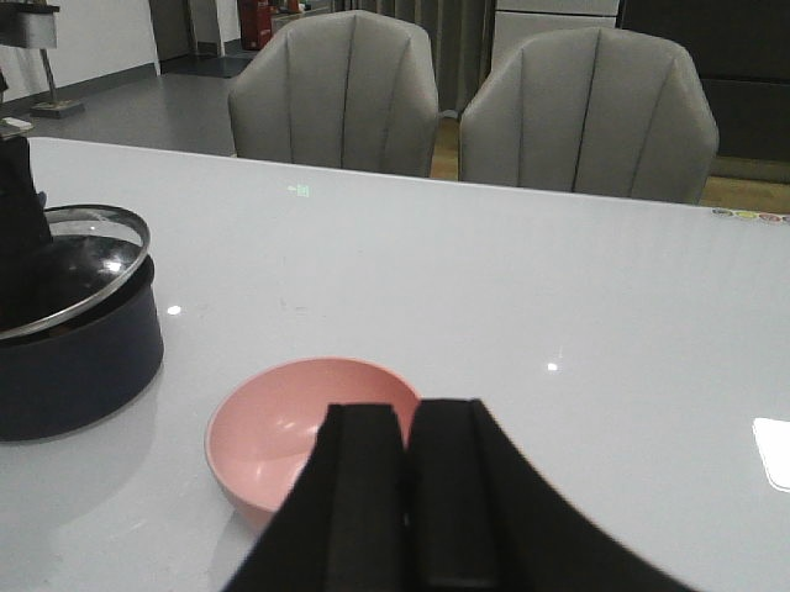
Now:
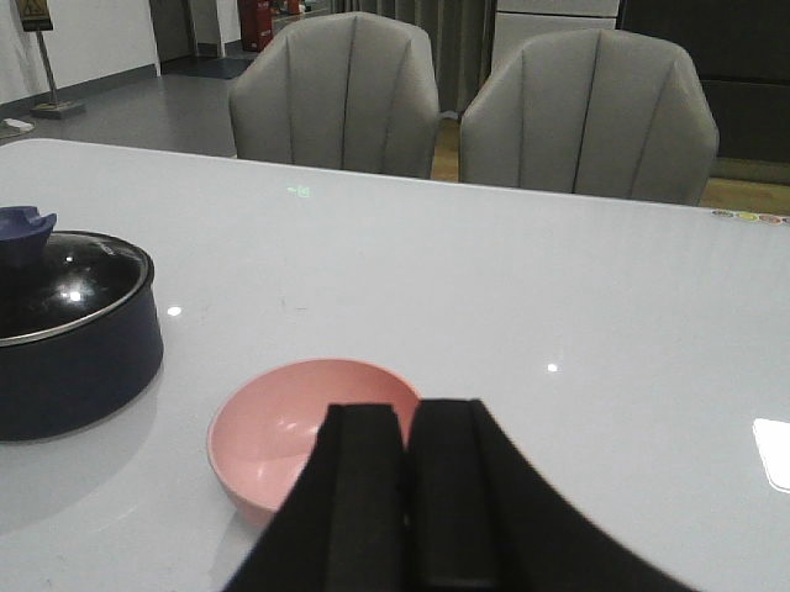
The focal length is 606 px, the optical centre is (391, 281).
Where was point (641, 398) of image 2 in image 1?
[640, 398]
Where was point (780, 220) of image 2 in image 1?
[780, 218]
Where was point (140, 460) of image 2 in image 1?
[138, 460]
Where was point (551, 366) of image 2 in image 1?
[550, 366]
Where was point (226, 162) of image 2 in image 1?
[226, 161]
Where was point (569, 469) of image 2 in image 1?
[569, 468]
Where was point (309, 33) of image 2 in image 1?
[308, 32]
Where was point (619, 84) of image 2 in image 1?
[618, 83]
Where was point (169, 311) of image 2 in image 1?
[169, 310]
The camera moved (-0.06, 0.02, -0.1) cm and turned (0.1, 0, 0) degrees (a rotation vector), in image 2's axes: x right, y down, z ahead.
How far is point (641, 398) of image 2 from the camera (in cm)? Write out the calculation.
Match in image 1: (640, 398)
Lens distortion: small
With the camera's turn undone = (640, 398) rotated by (-0.1, 0, 0) degrees = (640, 399)
Disparity in x = 640 − 641 = -1 px, too small to triangulate
Depth by eye ≈ 48.8 cm
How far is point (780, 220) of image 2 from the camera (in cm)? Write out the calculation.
Match in image 1: (780, 218)
Lens distortion: small
With the camera's turn undone = (780, 218) rotated by (-0.1, 0, 0) degrees = (780, 219)
Disparity in y = 219 − 220 = -1 px, too small to triangulate
Depth by eye ≈ 80.1 cm
